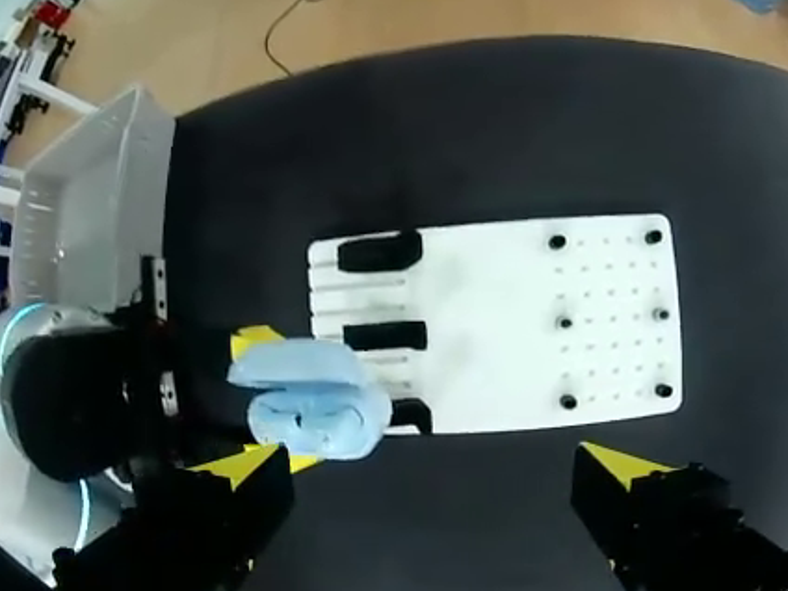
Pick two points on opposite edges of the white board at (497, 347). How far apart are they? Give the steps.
Physical span ≈ 15.8 cm
Edges: (488, 223), (504, 429)
Span in the image = √((504 - 488)² + (429 - 223)²) = 207 px
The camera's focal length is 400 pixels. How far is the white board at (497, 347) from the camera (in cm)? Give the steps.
Depth = focal length × physical span / span in the image = 400 × 15.8 / 207 = 30.5 cm
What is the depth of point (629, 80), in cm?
28.4
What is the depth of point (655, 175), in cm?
28.3
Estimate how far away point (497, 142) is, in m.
0.300
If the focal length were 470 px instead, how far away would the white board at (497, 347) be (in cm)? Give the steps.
Depth = focal length × physical span / span in the image = 470 × 15.8 / 207 = 35.9 cm
